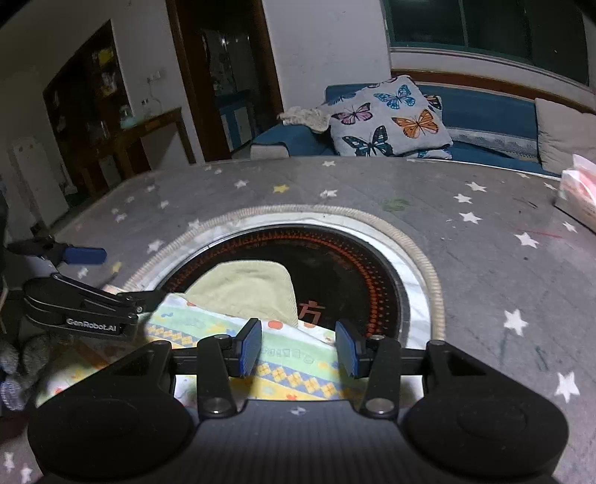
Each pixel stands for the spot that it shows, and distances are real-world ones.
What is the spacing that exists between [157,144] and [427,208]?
277.8 cm

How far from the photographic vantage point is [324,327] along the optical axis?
0.19 meters

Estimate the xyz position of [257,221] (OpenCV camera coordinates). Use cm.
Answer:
(-4.7, -4.2, 32.3)

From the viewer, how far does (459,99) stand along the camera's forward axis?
1224 millimetres

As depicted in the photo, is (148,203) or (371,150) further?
(371,150)

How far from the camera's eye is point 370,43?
1318mm

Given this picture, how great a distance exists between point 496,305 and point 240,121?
3.36 metres

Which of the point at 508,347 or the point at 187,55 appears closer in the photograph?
the point at 508,347

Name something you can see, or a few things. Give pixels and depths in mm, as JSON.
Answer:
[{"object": "cloth", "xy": [291, 357], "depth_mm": 158}, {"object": "black hob", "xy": [346, 268], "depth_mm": 240}]

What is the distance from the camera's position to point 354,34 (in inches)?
51.32

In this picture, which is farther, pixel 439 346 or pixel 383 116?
pixel 383 116

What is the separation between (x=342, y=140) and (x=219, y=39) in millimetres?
3153

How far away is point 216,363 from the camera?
0.08 meters

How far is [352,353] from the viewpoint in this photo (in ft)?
0.32

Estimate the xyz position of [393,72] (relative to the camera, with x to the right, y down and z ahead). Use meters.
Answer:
(0.657, -1.285, 1.518)

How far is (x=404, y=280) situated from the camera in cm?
21.5

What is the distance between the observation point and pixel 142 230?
0.36 m

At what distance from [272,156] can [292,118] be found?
30.5 cm
